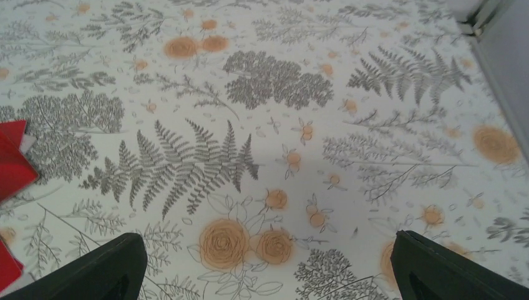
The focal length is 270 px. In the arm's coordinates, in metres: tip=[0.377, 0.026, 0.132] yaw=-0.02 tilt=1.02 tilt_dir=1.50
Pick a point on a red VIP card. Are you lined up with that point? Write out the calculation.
Red VIP card: at (19, 174)
Spot straight below the gripper: (262, 287)
Error right in the image ≈ -0.214 m
Error up in the image ≈ 0.084 m
Image right, in the arm's axes = (cos(yaw), sin(yaw)) = (cos(-0.02), sin(-0.02)) = (1.000, -0.020)
Image up, in the arm's axes = (-sin(yaw), cos(yaw)) = (0.020, 1.000)
Move = error right * image right + error up * image up = -0.214 * (1.000, -0.020) + 0.084 * (0.020, 1.000) = (-0.212, 0.088) m
Goal = tip + move = (0.377, 0.026) + (-0.212, 0.088) = (0.165, 0.114) m
Length of the move = sqrt((-0.212)^2 + 0.088^2) = 0.230 m
Lined up (within 0.02 m)? 0.230 >= 0.02, so no
